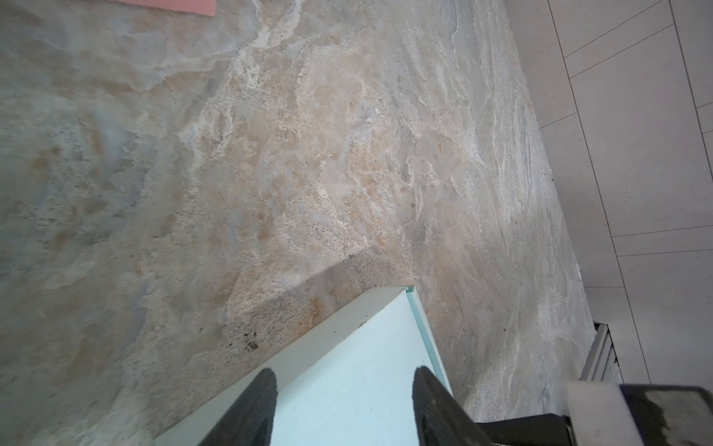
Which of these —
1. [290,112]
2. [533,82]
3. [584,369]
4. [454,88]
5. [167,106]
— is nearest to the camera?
[167,106]

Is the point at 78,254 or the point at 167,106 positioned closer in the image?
the point at 78,254

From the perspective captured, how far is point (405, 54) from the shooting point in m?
0.27

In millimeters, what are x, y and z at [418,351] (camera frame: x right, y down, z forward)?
(49, 71, 166)

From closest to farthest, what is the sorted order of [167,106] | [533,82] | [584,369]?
[167,106] < [584,369] < [533,82]

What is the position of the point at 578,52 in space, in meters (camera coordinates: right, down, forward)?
(0.428, -0.317, 0.458)

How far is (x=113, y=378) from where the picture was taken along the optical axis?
0.11 metres

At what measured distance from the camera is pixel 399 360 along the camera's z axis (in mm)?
155

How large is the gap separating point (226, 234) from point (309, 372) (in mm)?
86

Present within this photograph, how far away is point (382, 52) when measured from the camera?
250 millimetres

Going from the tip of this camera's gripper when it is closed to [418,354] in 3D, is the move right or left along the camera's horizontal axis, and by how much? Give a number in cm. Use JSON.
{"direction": "right", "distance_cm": 5.0}

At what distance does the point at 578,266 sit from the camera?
1.779 ft

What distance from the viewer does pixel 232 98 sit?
0.528ft

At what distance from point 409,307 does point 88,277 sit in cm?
17.1

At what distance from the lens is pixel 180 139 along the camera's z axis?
0.464ft

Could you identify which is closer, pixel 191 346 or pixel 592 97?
pixel 191 346

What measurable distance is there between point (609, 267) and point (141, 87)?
760 millimetres

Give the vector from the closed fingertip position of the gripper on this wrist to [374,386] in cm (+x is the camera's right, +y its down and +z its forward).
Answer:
(1.8, 2.8, 4.7)

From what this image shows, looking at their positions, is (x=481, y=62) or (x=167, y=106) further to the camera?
(x=481, y=62)

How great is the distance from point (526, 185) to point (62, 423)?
1.760 ft

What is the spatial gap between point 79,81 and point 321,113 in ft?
0.45

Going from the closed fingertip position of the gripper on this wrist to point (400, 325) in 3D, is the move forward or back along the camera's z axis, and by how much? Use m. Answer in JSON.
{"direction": "forward", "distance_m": 0.065}

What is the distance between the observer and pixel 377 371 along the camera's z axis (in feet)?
0.47

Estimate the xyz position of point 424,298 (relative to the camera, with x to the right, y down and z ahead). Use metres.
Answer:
(0.076, 0.054, 0.235)

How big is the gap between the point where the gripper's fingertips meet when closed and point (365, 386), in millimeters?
53

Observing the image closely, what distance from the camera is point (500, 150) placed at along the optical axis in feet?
1.21

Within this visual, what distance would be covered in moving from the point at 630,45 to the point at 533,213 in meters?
0.30
